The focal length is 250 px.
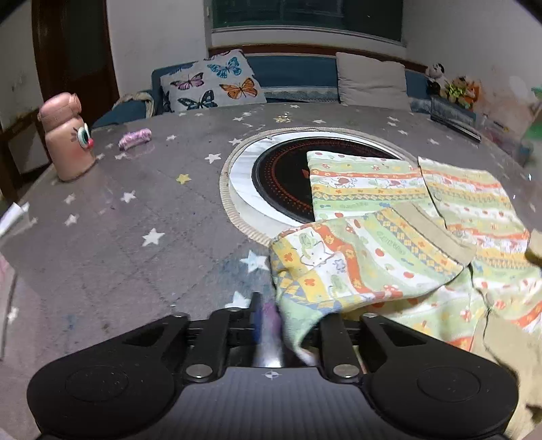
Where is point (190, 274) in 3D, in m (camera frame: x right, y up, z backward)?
(-0.068, -0.029, -0.196)

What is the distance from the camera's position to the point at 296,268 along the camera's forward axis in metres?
0.167

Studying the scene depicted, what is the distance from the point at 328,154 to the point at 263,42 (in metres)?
2.273

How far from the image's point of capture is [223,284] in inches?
7.47

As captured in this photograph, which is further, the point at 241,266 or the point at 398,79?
the point at 398,79

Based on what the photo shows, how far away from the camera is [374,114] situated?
50.9 cm

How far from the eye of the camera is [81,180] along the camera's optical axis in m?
0.321

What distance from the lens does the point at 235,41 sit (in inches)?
71.07

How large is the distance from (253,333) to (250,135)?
0.363 m

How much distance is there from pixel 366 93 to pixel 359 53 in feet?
2.705

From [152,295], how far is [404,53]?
3.119 m

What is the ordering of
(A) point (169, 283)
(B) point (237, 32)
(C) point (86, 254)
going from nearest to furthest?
(A) point (169, 283)
(C) point (86, 254)
(B) point (237, 32)

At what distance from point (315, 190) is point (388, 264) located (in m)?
0.131

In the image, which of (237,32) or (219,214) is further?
(237,32)

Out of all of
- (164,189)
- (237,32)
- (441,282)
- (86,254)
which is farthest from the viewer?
(237,32)

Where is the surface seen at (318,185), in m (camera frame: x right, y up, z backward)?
(0.052, 0.060, -0.283)

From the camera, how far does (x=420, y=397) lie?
43 millimetres

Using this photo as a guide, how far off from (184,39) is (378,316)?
209.2 cm

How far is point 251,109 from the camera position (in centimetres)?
50.6

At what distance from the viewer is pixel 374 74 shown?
1452mm

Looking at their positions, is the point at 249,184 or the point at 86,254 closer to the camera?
the point at 86,254

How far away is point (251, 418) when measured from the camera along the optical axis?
0.044m

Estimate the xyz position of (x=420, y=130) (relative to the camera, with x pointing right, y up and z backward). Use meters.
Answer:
(0.328, 0.240, -0.459)
